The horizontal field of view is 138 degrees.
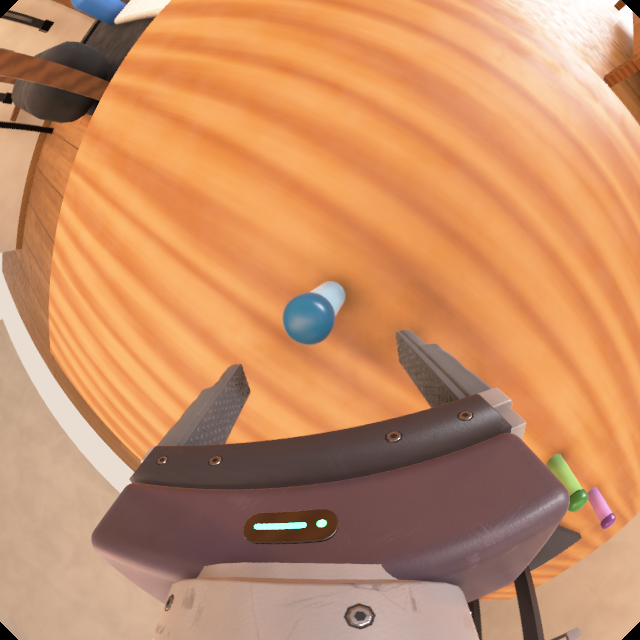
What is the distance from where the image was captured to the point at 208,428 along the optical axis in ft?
0.380

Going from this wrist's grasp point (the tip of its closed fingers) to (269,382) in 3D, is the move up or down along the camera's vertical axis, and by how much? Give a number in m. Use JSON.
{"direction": "down", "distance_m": 0.025}

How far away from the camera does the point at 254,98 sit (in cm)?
16.4

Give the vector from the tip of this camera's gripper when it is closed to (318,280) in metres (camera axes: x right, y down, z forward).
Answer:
(-0.001, -0.060, 0.013)

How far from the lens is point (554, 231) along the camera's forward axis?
0.144 metres

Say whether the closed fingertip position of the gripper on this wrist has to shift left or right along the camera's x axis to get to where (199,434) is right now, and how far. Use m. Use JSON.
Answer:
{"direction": "left", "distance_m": 0.056}

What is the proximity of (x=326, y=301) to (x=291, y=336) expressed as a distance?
0.025 metres

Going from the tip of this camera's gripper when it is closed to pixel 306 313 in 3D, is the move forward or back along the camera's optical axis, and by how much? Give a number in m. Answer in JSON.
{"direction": "back", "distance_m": 0.058}

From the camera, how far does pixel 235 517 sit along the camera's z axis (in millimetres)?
43

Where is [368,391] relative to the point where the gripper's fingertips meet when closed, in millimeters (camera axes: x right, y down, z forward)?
(40, 28, 29)

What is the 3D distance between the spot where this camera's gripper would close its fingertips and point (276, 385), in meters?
0.066

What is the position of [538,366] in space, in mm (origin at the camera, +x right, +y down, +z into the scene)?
(191, 41, 174)

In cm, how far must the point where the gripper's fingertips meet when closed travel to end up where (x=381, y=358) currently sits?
5.1

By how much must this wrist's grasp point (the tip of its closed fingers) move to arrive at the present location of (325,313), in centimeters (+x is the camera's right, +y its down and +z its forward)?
(0.2, -3.4, -5.8)

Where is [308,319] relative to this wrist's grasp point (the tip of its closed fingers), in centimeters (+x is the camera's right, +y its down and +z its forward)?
(-0.6, -3.1, -5.7)

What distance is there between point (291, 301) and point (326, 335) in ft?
0.079

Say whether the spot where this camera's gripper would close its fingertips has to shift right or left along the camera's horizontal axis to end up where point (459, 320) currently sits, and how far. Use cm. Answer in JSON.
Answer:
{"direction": "right", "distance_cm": 10.5}

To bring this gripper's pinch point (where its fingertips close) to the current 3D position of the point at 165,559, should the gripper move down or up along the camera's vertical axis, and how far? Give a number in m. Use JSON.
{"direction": "down", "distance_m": 0.017}

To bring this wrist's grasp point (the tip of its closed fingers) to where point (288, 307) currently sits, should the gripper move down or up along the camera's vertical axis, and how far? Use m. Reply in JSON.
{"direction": "up", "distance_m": 0.037}
